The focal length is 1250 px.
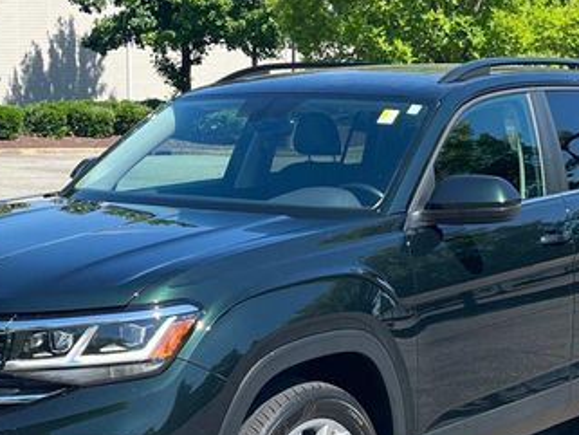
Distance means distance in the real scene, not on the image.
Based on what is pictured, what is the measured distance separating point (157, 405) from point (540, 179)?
2.34m

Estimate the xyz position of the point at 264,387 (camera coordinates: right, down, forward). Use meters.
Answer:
(-0.08, 0.53, 3.91)

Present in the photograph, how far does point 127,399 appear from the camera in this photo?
3.53 m

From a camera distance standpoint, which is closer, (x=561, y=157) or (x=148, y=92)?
(x=561, y=157)

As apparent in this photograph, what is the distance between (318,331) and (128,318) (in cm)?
70

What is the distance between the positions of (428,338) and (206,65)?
182 ft

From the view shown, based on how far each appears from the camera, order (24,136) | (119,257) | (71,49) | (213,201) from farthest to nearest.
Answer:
(71,49) > (24,136) > (213,201) > (119,257)

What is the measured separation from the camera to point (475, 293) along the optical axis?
4.66m

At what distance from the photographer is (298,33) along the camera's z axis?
3282 cm

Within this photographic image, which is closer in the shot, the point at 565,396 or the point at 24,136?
the point at 565,396

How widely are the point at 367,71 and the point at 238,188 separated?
100 centimetres

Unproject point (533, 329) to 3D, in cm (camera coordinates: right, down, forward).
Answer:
(98, 45, 500)

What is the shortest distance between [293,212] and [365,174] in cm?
36

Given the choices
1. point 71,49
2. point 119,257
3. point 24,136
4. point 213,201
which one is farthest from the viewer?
point 71,49

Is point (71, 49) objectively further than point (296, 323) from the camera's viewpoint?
Yes

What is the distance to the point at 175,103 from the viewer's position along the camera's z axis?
18.8ft

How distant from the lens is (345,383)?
4324 millimetres

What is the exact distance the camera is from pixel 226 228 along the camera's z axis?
4.24 metres

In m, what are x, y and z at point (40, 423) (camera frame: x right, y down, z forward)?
(-0.71, 0.58, 3.51)

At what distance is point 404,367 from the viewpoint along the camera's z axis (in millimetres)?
4340

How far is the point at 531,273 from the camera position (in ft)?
16.3

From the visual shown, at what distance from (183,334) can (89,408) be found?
1.14ft

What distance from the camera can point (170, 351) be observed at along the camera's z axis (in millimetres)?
3591
